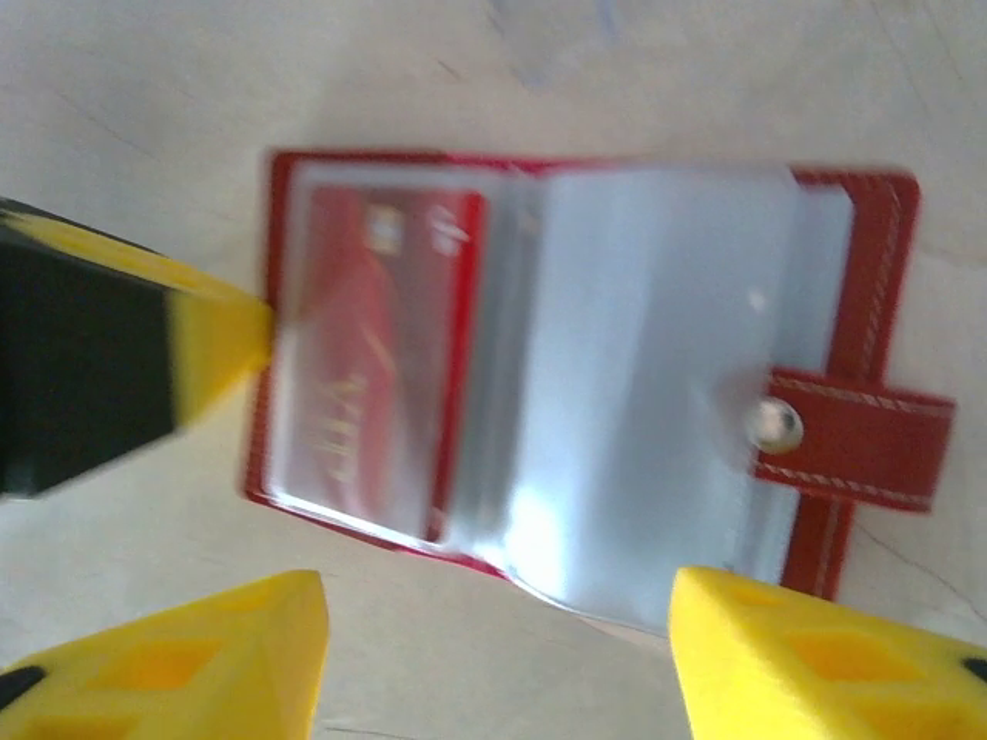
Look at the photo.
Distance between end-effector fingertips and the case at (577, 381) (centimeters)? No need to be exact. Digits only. 6
